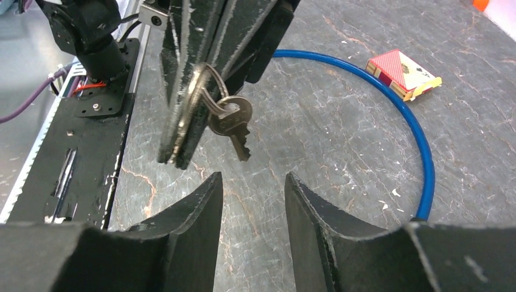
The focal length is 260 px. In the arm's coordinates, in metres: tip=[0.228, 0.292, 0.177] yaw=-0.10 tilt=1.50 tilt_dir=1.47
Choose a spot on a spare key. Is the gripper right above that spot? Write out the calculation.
Spare key: at (234, 118)
Going straight down, the gripper lands at: (255, 251)
Error right in the image ≈ -0.006 m
Error up in the image ≈ -0.007 m (as if seen from straight overhead; perspective puts the point's pixel above the landing spot)
Image right, in the arm's axes = (cos(yaw), sin(yaw)) = (cos(-0.10), sin(-0.10)) = (0.995, -0.100)
Image up, in the arm's axes = (-sin(yaw), cos(yaw)) = (0.100, 0.995)
Move = error right × image right + error up × image up = -0.006 × (0.995, -0.100) + (-0.007) × (0.100, 0.995) = (-0.007, -0.006) m
New position = tip + move = (0.228, 0.292) + (-0.007, -0.006) = (0.221, 0.286) m
Distance to move = √((-0.007)² + (-0.006)²) = 0.009 m
Lined up (within 0.02 m)? 0.009 < 0.02, so yes
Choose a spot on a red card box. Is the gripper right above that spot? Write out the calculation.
Red card box: at (401, 73)
Going straight down, the gripper lands at: (255, 251)
Error right in the image ≈ 0.235 m
Error up in the image ≈ 0.266 m
Image right, in the arm's axes = (cos(yaw), sin(yaw)) = (cos(-0.10), sin(-0.10)) = (0.995, -0.100)
Image up, in the arm's axes = (-sin(yaw), cos(yaw)) = (0.100, 0.995)
Move = error right × image right + error up × image up = 0.235 × (0.995, -0.100) + 0.266 × (0.100, 0.995) = (0.260, 0.241) m
New position = tip + move = (0.228, 0.292) + (0.260, 0.241) = (0.488, 0.533) m
Distance to move = √(0.260² + 0.241²) = 0.355 m
Lined up (within 0.02 m)? 0.355 ≥ 0.02, so no
